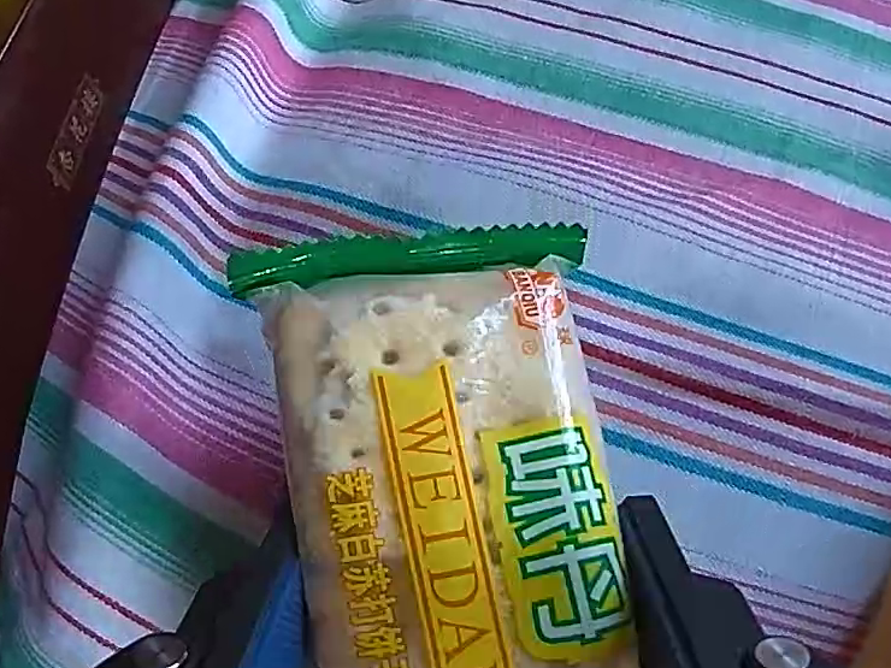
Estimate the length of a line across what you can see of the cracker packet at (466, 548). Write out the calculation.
Real size ≈ 4.5 cm
Edges: (304, 581), (616, 519)
Size in the image = √((616 − 304)² + (581 − 519)²) = 318 px
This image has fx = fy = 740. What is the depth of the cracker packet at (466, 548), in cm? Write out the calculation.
Depth = focal length × real size ÷ size in the image = 740 × 4.5 ÷ 318 = 10.5 cm
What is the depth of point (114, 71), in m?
0.187
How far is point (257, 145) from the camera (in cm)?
18.0
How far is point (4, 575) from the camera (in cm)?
13.8
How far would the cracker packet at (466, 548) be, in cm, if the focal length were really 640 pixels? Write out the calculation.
Depth = focal length × real size ÷ size in the image = 640 × 4.5 ÷ 318 = 9.1 cm
